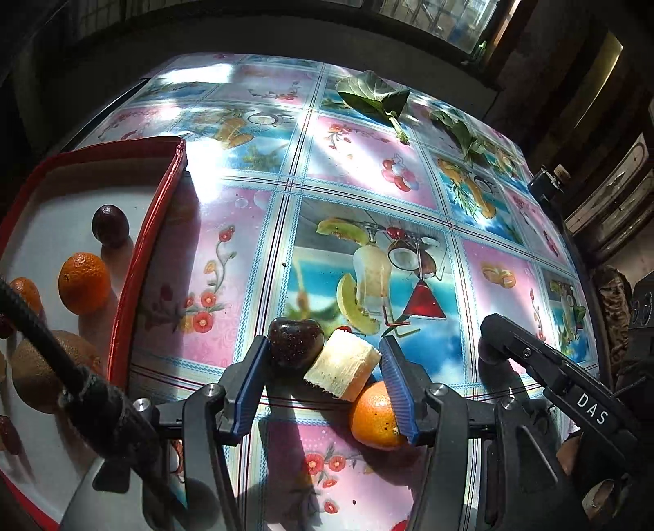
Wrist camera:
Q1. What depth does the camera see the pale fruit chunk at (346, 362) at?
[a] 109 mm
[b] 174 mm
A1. [a]

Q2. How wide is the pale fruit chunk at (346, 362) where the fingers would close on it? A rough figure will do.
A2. 25 mm

